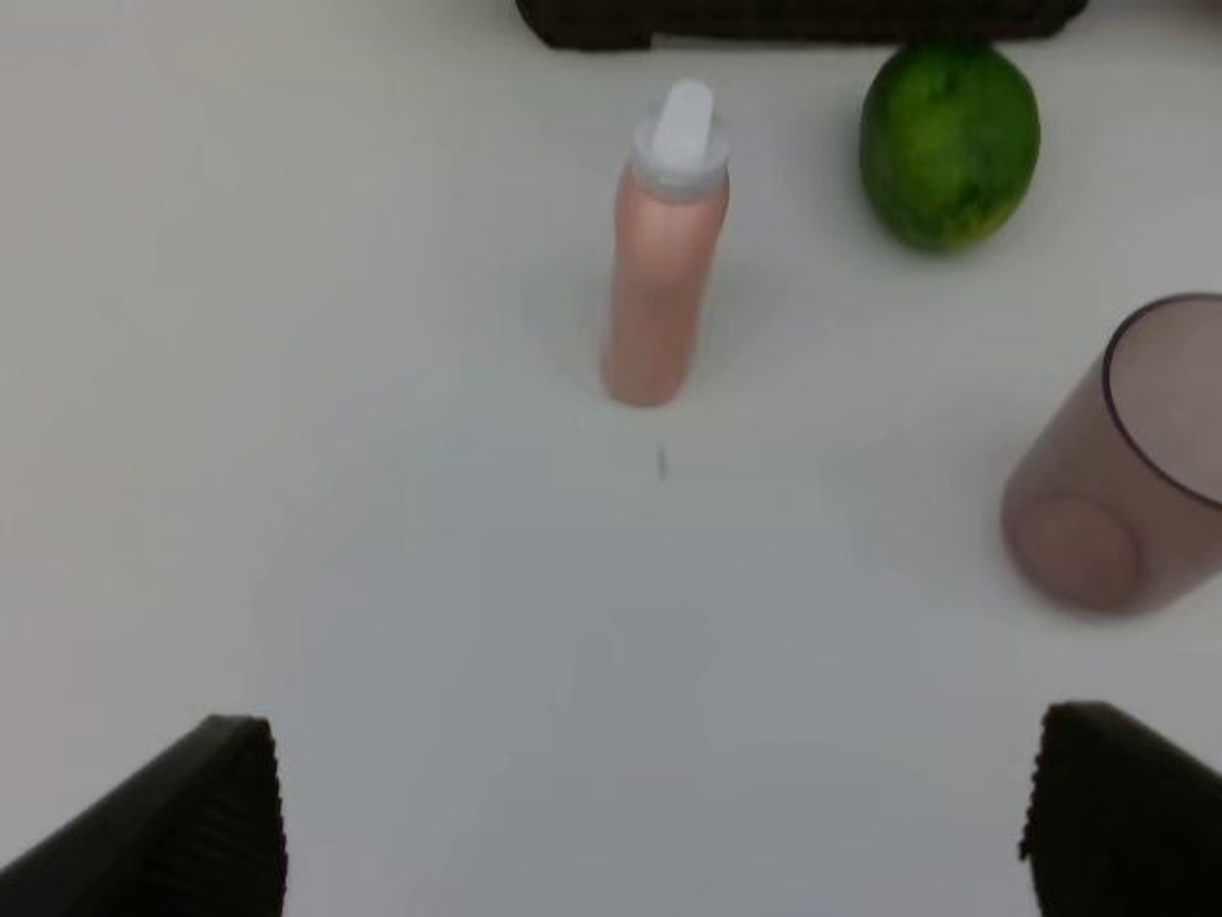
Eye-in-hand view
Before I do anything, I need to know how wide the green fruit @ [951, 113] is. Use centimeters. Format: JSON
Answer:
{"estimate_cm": 6.3}
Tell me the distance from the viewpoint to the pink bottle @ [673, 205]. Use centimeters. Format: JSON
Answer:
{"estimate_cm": 31.6}
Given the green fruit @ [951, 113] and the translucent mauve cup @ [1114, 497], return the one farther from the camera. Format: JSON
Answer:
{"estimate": "green fruit"}
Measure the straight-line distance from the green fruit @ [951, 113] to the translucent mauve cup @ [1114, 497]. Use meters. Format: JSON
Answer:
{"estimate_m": 0.155}
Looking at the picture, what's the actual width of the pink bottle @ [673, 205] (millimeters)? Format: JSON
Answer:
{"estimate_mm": 28}
